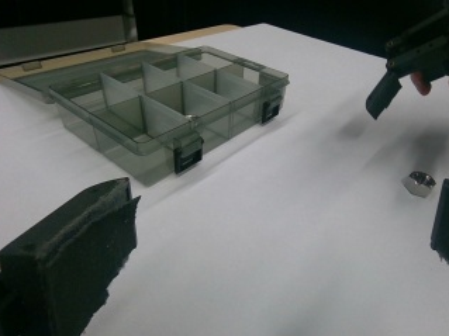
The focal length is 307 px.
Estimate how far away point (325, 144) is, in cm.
31.5
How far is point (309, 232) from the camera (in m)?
0.221
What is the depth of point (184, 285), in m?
0.179
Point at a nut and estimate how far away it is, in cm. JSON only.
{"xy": [417, 184], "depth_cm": 26.0}
